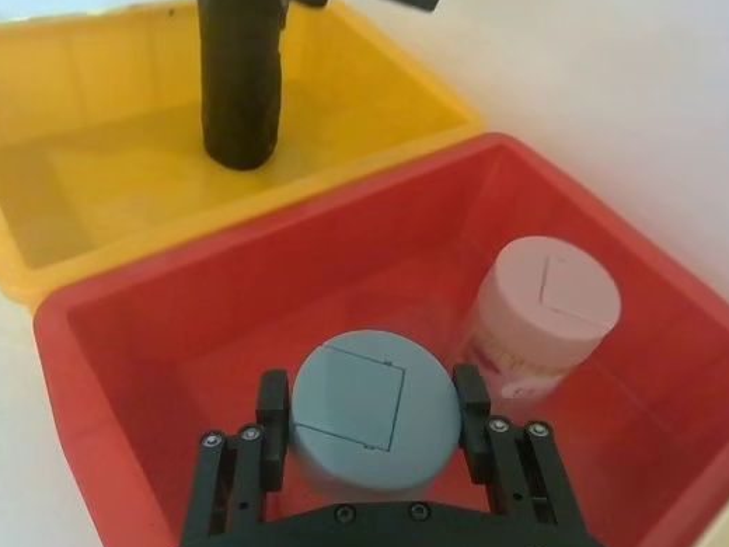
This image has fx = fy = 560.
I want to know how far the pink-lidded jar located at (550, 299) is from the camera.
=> 208 mm
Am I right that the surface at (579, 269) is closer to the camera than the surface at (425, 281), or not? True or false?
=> true
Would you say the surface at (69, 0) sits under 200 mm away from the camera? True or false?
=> false
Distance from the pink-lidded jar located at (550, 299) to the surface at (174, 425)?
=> 160 mm
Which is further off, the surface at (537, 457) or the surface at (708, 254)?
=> the surface at (708, 254)
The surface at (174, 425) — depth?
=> 231 mm
